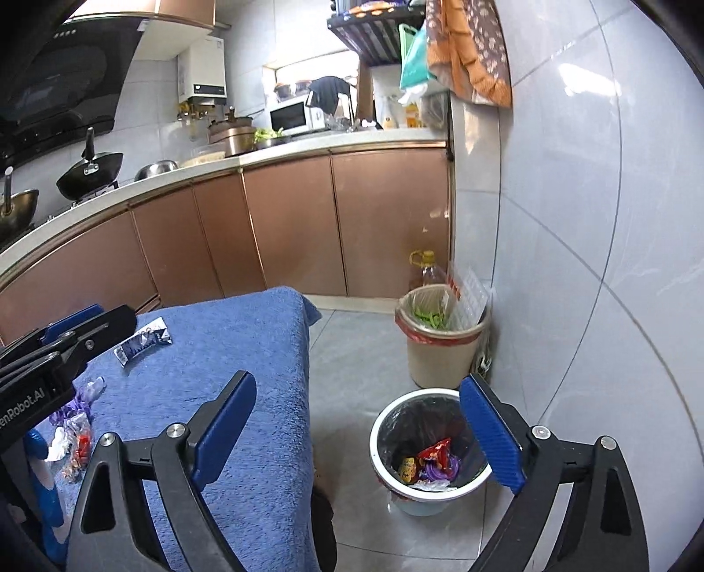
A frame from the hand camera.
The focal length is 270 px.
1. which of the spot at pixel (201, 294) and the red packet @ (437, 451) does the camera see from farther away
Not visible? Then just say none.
spot at pixel (201, 294)
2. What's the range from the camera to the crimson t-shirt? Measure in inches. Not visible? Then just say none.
none
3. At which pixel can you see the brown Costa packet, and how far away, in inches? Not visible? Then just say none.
none
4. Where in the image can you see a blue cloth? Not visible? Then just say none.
(247, 352)
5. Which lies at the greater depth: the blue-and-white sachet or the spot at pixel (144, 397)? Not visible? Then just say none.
blue-and-white sachet
